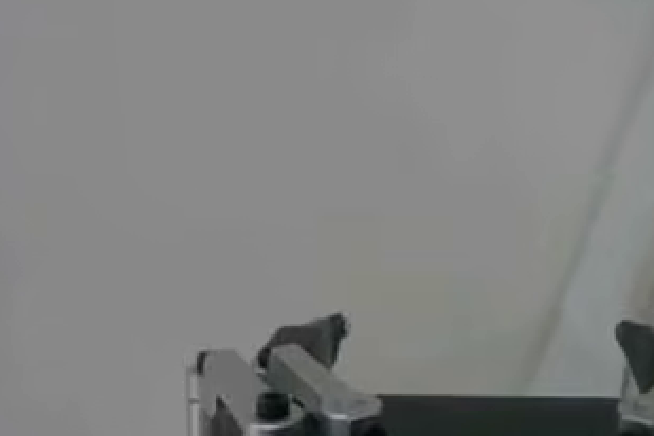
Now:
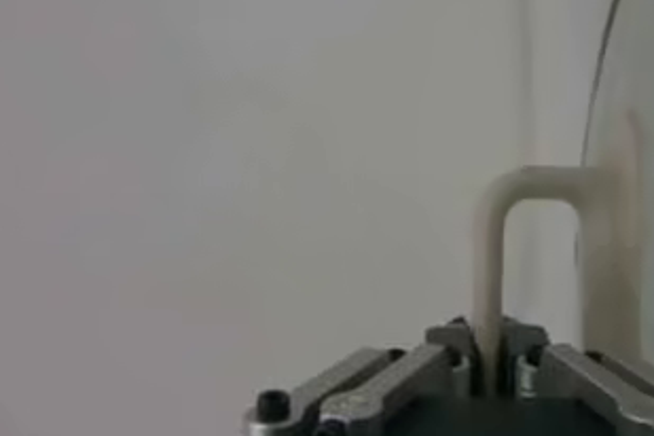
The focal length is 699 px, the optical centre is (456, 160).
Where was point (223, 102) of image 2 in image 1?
[385, 28]
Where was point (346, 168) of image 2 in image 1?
[459, 111]
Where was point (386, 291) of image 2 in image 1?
[456, 214]
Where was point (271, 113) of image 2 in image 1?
[418, 49]
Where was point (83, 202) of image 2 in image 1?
[256, 66]
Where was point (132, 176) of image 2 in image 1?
[298, 60]
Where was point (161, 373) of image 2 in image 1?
[270, 214]
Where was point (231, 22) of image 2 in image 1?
out of view
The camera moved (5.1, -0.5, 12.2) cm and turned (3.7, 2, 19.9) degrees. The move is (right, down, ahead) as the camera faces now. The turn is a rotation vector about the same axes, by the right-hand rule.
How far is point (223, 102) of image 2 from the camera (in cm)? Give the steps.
In image 1: (385, 28)
Lens distortion: small
With the camera's turn undone = (385, 28) rotated by (-3.7, -2, -19.9) degrees = (329, 109)
Disparity in x = 329 − 223 = 106 px
Pixels from centre = 329 − 456 = -127 px
Depth = (focal length × move right − pixels from centre × move ahead) ÷ disparity = (699 × 5.1 − (-127) × 12.2) ÷ 106 = (3564.9 − (-1549.4)) ÷ 106 = 5114.3 ÷ 106 = 48.2 cm
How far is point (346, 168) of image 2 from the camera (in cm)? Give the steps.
In image 1: (459, 111)
Lens distortion: small
With the camera's turn undone = (459, 111) rotated by (-3.7, -2, -19.9) degrees = (426, 161)
Disparity in x = 426 − 346 = 80 px
Pixels from centre = 426 − 456 = -30 px
Depth = (focal length × move right − pixels from centre × move ahead) ÷ disparity = (699 × 5.1 − (-30) × 12.2) ÷ 80 = (3564.9 − (-366)) ÷ 80 = 3930.9 ÷ 80 = 49.1 cm
